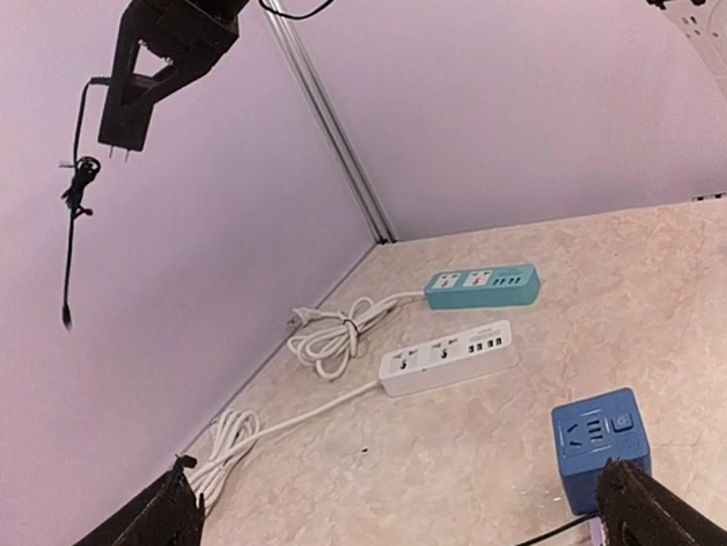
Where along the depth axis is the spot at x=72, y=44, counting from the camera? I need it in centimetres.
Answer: around 56.8 cm
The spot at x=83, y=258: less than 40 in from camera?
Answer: yes
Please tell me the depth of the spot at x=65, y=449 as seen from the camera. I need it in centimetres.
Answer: around 52.8 cm
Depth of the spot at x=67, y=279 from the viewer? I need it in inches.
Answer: around 22.1 in
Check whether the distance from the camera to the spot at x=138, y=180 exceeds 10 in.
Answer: yes
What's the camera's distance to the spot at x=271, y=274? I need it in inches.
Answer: around 32.3 in
